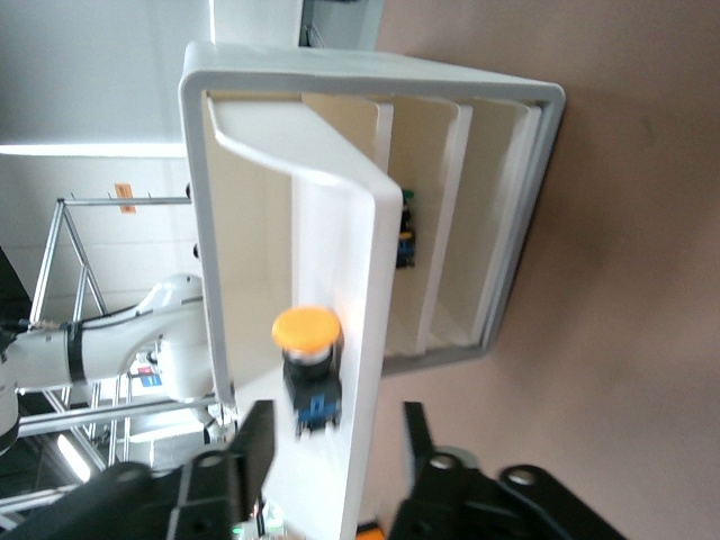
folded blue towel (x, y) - Not in this picture
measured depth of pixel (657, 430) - 30.2 cm
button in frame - YES
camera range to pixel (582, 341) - 35.7 cm
